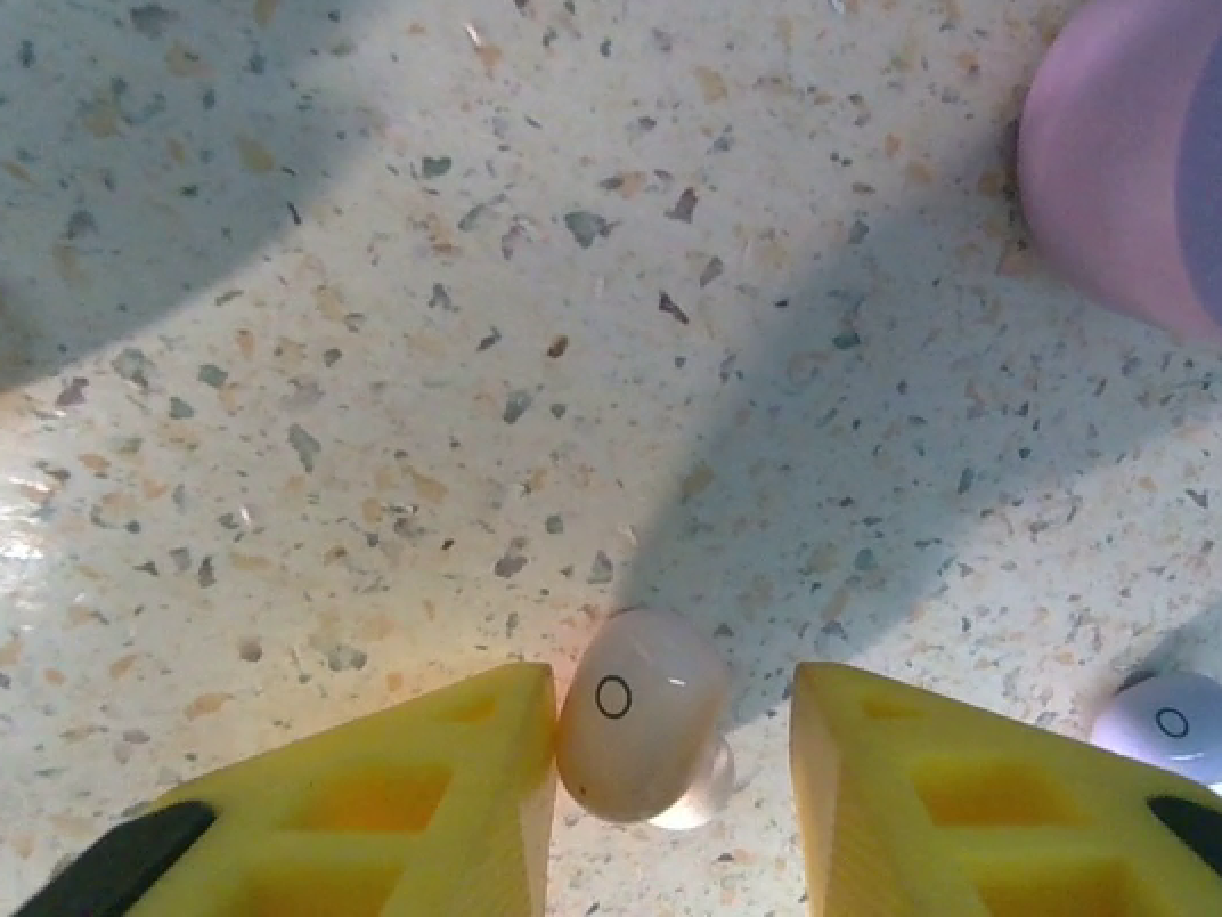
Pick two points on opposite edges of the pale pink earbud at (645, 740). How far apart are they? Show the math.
Physical size ≈ 2.1 cm
Endpoints: (645, 610), (645, 822)
Size in the image = 822 − 610 = 212 px
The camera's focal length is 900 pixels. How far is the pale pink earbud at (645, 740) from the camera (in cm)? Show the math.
Depth = focal length × physical size / size in the image = 900 × 2.1 / 212 = 8.9 cm
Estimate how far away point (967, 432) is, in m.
0.11
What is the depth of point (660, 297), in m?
0.09
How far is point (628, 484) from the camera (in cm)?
9.3
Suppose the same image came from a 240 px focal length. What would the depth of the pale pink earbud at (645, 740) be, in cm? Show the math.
Depth = focal length × physical size / size in the image = 240 × 2.1 / 212 = 2.4 cm
